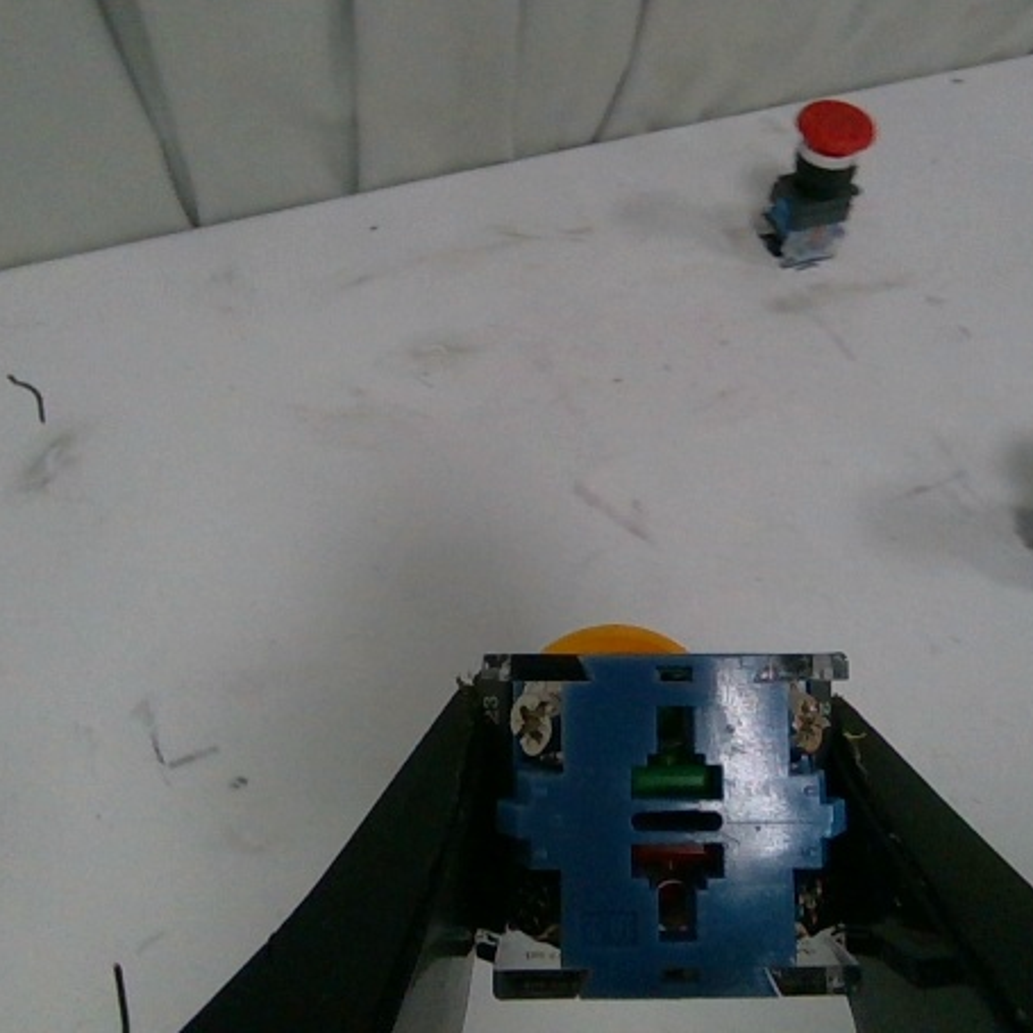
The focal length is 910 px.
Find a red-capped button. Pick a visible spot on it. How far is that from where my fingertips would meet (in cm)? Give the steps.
Where the fingertips would meet: at (639, 691), depth ~ 10.2 cm
Red-capped button: at (838, 130), depth ~ 42.6 cm
Forward = object depth - fingertip depth = 42.6 - 10.2 = 32.4 cm
Right of the fingertips ~ 12.3 cm
Down from the fingertips ~ -19.6 cm
Total distance = sqrt(forward**2 + right**2 + down**2) = sqrt(32.4**2 + 12.3**2 + (-19.6)**2) = 39.8 cm
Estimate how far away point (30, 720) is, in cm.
31.8
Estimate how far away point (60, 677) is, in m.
0.33
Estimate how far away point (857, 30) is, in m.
0.52
